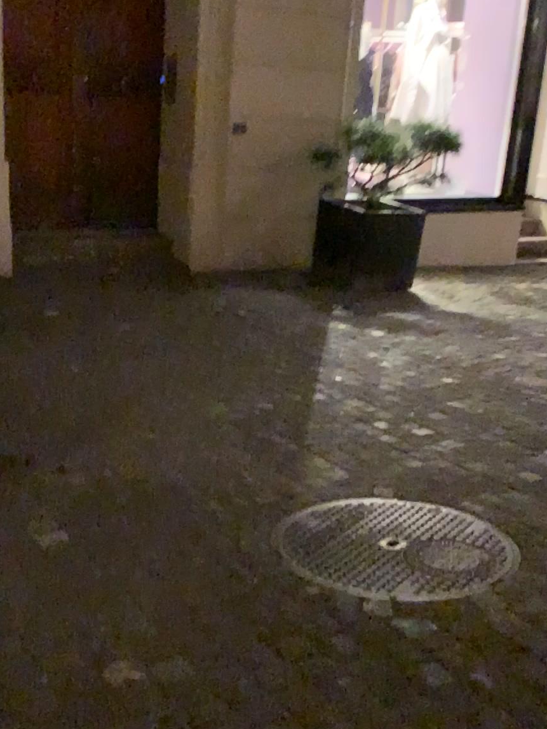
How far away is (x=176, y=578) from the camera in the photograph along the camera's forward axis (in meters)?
2.65

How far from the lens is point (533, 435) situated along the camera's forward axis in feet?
13.0

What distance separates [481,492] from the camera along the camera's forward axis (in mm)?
3317

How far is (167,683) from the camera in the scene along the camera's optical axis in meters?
2.15

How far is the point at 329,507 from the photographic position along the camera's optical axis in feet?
10.4

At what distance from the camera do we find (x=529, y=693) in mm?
2154

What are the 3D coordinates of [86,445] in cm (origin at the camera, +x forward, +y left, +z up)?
(366, 68, -30)

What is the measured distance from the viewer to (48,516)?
9.90 ft

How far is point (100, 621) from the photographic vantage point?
7.89 feet

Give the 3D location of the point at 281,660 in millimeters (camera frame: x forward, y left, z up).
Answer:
(2274, -19, -674)

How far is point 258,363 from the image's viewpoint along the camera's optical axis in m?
4.90
